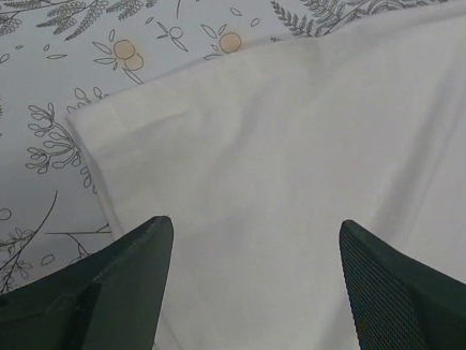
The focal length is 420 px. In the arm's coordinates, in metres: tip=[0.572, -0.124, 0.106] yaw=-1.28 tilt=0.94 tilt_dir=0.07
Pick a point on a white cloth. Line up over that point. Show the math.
White cloth: pixel (444, 127)
Where the gripper would land: (207, 213)
Offset right in the picture ≈ 0.155 m
Offset up in the picture ≈ 0.055 m
Picture right, in the arm's axes = (cos(yaw), sin(yaw)) = (cos(-1.28), sin(-1.28)) = (0.287, -0.958)
Picture up, in the arm's axes = (-sin(yaw), cos(yaw)) = (0.958, 0.287)
Move = offset right · picture right + offset up · picture up = 0.155 · (0.287, -0.958) + 0.055 · (0.958, 0.287) = (0.097, -0.133) m
New position = tip + move = (0.572, -0.124) + (0.097, -0.133) = (0.669, -0.257) m
Distance to move = √(0.097² + (-0.133)²) = 0.165 m
Lined up before the move (within 0.02 m)? 0.165 ≥ 0.02, so no
